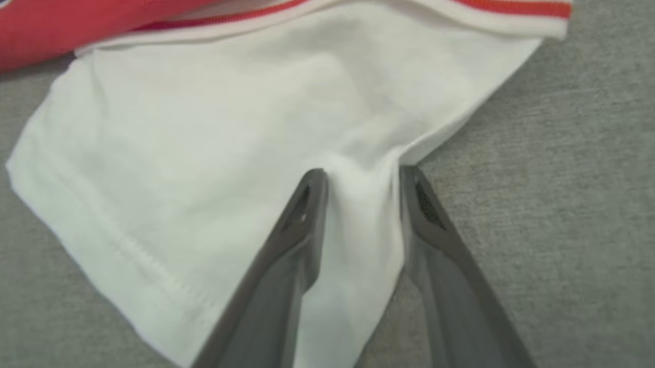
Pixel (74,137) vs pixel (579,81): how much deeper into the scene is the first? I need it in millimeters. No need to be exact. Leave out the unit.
22

